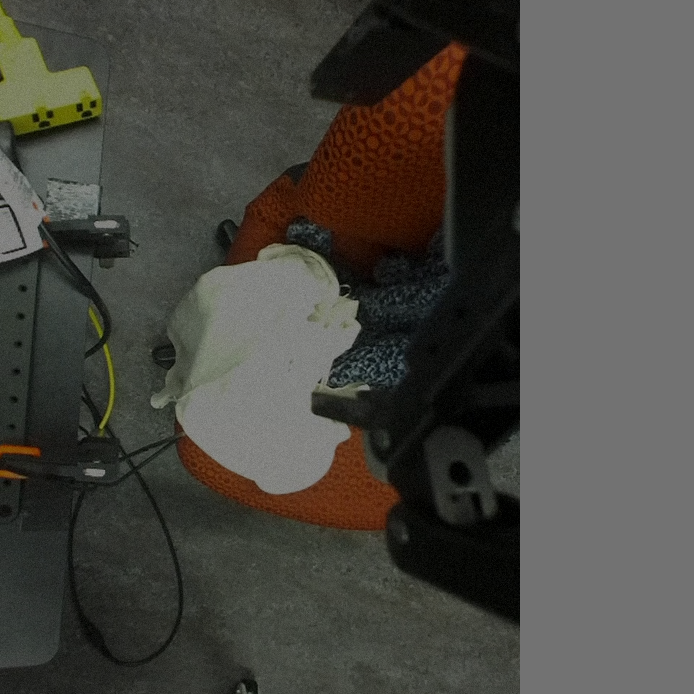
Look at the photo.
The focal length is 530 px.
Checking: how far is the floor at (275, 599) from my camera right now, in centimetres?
Approx. 140.7 centimetres.
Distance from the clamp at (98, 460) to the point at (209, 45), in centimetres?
Approx. 118.2 centimetres.
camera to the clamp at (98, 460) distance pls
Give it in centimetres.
Approx. 49.4 centimetres.
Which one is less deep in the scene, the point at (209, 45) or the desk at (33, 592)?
The desk at (33, 592).
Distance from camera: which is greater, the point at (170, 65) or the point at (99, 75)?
The point at (170, 65).
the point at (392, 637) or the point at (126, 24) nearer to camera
The point at (126, 24).
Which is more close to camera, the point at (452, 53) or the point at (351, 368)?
The point at (452, 53).
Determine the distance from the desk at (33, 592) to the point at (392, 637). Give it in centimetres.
Approx. 129.4 centimetres.
